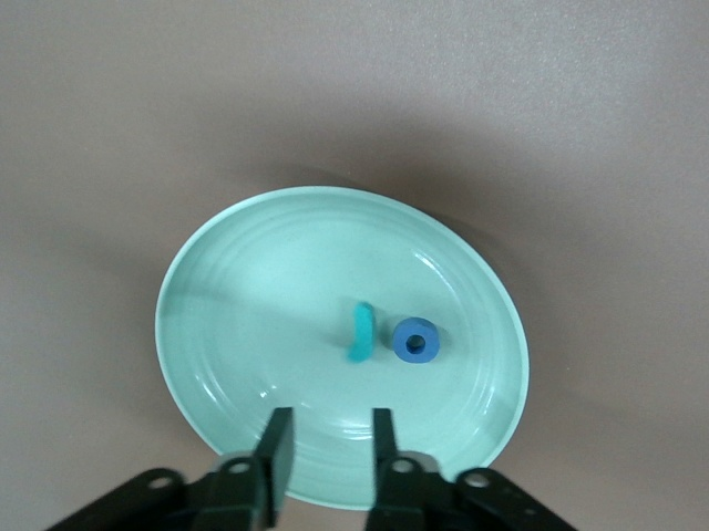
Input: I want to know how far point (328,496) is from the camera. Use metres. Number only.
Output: 0.264
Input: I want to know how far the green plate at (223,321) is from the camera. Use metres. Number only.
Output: 0.250
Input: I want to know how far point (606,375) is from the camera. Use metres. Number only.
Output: 0.232
